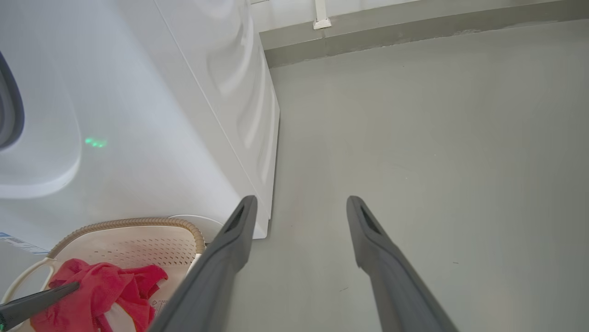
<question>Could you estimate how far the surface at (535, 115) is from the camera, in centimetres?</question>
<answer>52.4 cm</answer>
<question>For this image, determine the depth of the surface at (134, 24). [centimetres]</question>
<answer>16.1 cm</answer>
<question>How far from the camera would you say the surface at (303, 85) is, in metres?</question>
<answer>0.824 m</answer>
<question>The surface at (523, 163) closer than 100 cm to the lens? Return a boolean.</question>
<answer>true</answer>
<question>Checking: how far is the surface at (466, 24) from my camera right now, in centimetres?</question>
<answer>80.6 cm</answer>
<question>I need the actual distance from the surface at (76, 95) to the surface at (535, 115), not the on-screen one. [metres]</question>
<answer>0.862 m</answer>
